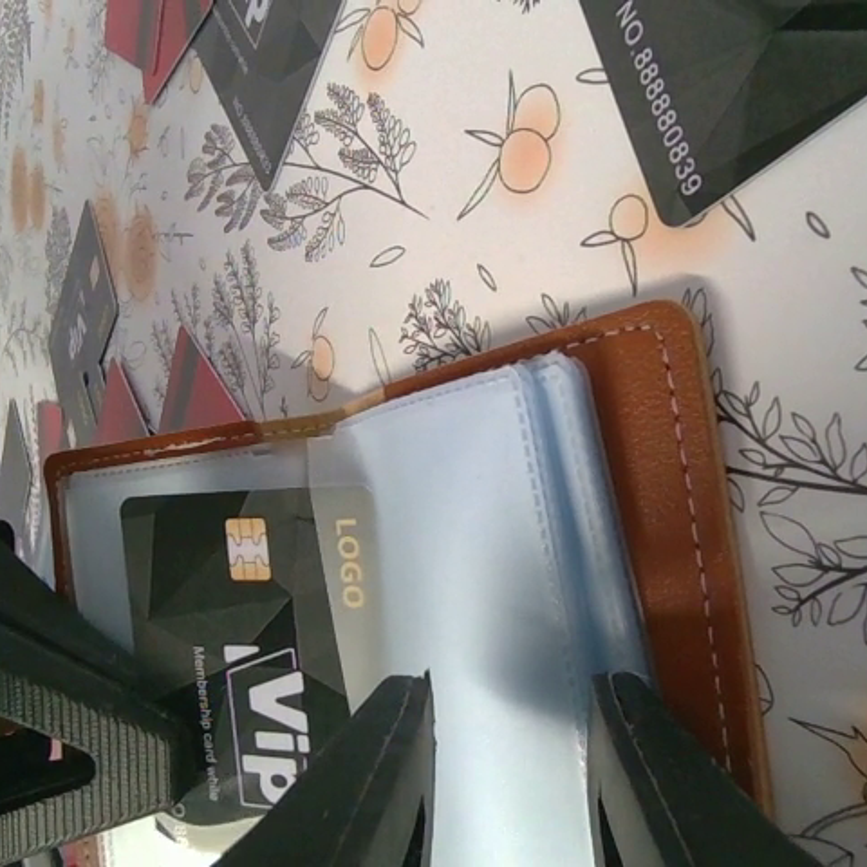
(1) Is the part of the brown card holder at (x=640, y=353) lost if only the left half of the frame is kept?
Solution: Yes.
(2) Pushing the black VIP card at (x=262, y=40) leftward: does that bring it nearer the image centre?
Solution: No.
(3) If the gripper and the black VIP card at (x=262, y=40) were listed in the camera's left-to-right order, would the black VIP card at (x=262, y=40) come last?
Solution: No.
